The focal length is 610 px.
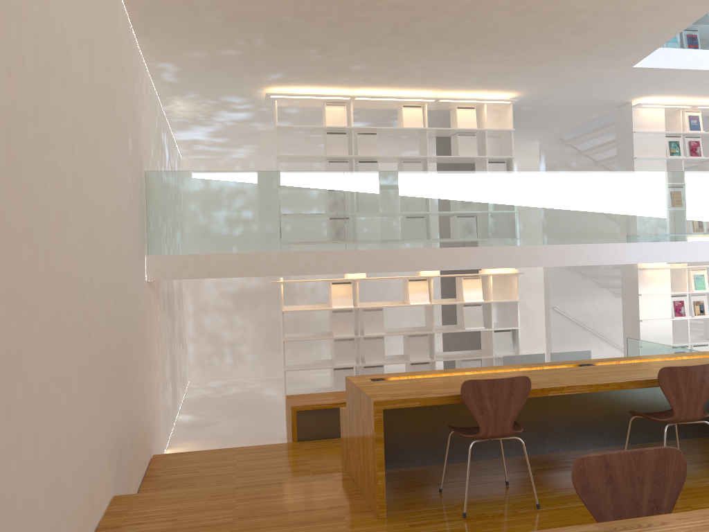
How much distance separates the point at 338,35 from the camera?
539 cm

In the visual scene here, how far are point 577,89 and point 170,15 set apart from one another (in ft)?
15.4

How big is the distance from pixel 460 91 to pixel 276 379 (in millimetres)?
5874

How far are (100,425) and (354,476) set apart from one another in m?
1.48

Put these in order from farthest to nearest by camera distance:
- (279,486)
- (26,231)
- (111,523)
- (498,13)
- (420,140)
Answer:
(420,140)
(498,13)
(279,486)
(111,523)
(26,231)

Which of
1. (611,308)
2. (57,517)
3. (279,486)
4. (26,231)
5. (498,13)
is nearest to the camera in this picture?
(26,231)

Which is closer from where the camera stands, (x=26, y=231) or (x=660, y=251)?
(x=26, y=231)

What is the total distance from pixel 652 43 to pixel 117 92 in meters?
4.88

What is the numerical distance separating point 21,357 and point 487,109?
21.8 ft

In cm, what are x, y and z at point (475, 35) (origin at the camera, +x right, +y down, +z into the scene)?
(109, -207, 552)

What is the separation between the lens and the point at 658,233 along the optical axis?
6.60 metres

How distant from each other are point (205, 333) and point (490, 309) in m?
5.41

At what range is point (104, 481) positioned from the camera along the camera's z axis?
11.2ft

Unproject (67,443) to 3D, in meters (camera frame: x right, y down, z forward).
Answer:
(-1.24, 0.77, 2.65)

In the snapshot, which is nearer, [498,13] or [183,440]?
[498,13]

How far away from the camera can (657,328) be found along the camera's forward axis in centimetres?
783

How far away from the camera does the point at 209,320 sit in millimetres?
10726

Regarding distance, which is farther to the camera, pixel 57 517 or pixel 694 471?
pixel 694 471

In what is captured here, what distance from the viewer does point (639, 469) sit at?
1.89 metres

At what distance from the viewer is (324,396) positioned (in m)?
6.10

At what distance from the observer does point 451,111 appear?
758 centimetres

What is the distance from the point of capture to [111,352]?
372cm

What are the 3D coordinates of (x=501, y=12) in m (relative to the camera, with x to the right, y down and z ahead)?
(1.23, -2.11, 5.12)
